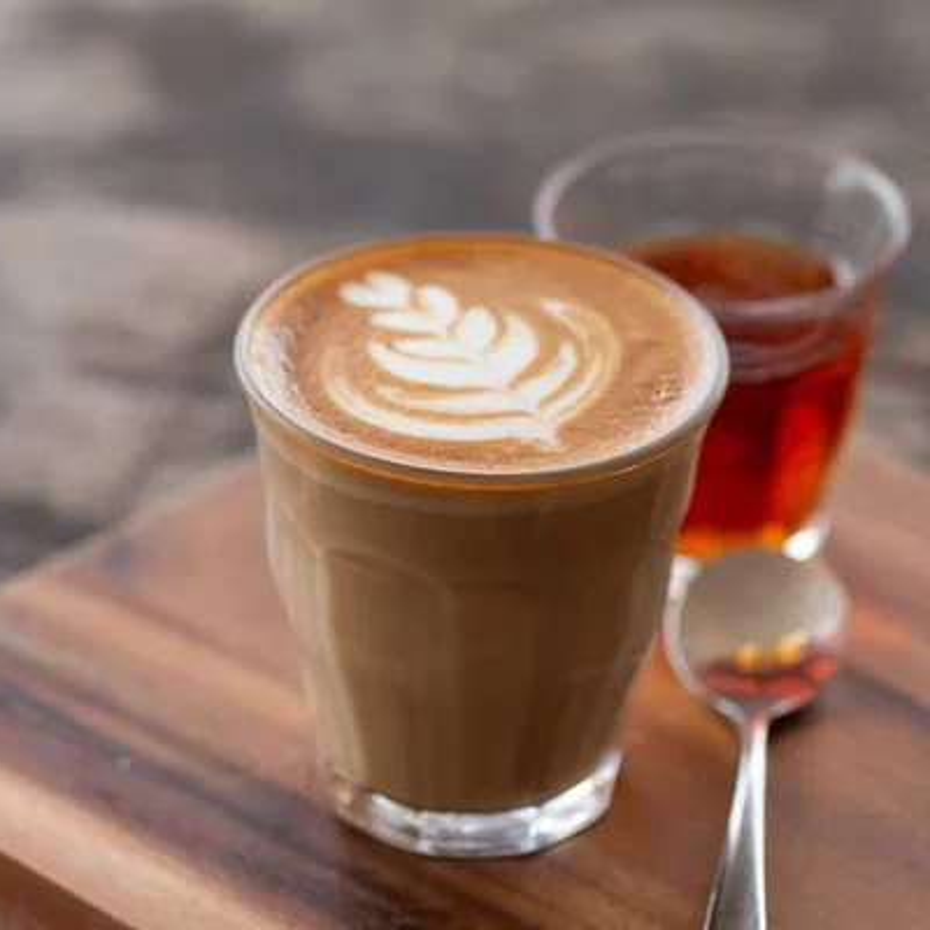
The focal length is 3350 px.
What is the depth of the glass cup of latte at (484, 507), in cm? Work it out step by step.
Endpoints: (480, 234), (480, 858)
Real span ≈ 11.3 cm
Span in the image = 858 - 234 = 624 px
Depth = focal length · real span / span in the image = 3350 · 11.3 / 624 = 60.7 cm
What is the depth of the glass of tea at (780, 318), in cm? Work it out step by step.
Endpoints: (688, 129), (688, 566)
Real span ≈ 9.3 cm
Span in the image = 566 - 129 = 437 px
Depth = focal length · real span / span in the image = 3350 · 9.3 / 437 = 71.3 cm
